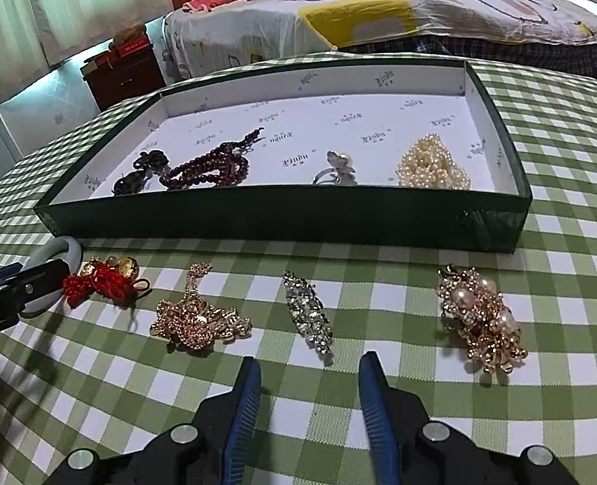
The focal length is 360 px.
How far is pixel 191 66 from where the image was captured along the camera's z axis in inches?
58.06

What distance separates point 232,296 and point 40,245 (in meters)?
0.22

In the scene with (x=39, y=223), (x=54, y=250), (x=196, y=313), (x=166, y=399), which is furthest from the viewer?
(x=39, y=223)

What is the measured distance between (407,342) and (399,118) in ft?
0.64

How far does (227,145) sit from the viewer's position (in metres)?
0.26

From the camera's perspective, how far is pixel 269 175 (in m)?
0.23

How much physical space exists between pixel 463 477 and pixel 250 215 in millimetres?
150

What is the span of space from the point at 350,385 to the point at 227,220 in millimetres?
107

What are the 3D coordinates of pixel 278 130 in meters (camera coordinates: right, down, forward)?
(-0.017, -0.092, 0.280)

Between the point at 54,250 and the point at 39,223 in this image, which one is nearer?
the point at 54,250

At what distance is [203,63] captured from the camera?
121.4 centimetres

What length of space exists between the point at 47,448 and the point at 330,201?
183 mm

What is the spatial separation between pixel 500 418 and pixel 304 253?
11.6 centimetres

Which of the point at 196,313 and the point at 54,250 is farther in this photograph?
the point at 54,250

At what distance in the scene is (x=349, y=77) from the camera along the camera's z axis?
12.06 inches

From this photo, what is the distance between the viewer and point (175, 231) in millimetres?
202

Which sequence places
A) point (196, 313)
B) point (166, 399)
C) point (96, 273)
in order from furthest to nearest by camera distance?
point (96, 273)
point (196, 313)
point (166, 399)

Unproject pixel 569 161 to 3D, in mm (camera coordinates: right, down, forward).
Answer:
(191, -64, 193)

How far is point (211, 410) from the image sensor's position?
0.276ft

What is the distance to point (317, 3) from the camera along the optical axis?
534mm

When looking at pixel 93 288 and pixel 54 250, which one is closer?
pixel 93 288

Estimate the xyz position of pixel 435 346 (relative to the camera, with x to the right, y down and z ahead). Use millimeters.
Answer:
(53, 39, 124)

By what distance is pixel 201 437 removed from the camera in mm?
71
